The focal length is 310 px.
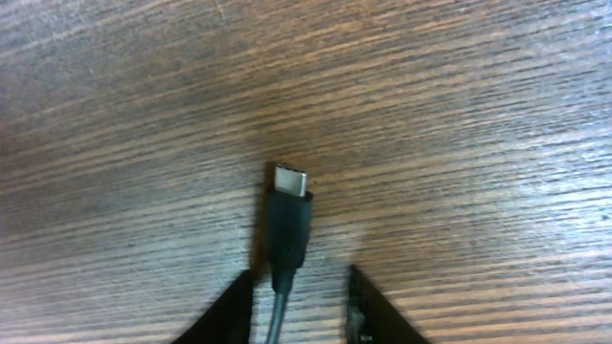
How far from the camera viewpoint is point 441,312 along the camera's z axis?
99mm

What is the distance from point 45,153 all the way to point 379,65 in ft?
0.32

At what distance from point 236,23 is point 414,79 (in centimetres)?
4.3

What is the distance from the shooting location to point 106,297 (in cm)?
11.3

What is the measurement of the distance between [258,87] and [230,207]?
0.04m

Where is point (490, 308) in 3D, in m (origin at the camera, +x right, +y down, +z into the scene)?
(0.059, 0.043, 0.097)

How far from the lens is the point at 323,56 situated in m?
0.07

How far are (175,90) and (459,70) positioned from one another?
0.222ft

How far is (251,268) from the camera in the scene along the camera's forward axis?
9.9cm

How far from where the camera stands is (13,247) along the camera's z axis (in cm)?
10.6

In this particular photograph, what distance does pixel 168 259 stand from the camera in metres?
0.10

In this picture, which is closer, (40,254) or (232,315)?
(232,315)

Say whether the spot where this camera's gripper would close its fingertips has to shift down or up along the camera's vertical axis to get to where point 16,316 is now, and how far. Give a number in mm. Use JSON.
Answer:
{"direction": "down", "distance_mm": 23}

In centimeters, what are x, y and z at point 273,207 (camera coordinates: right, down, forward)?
(-0.8, 1.0, 8.4)

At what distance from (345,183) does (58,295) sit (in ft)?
0.38

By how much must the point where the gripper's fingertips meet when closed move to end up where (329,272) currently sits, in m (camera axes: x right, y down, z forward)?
(0.008, -0.003, 0.002)

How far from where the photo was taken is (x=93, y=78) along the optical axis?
3.10 inches

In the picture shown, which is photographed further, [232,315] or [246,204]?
[246,204]

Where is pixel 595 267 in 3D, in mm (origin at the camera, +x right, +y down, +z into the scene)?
(82, 27, 87)

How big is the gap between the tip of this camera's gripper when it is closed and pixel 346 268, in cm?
1.5

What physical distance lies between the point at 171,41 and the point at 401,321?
81 mm

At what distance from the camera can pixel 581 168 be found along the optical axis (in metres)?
0.07

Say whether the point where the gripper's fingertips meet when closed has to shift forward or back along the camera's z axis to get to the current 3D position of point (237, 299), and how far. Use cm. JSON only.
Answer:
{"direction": "back", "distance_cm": 2.3}

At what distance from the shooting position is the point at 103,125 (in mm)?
84

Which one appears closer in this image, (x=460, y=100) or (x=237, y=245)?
(x=460, y=100)
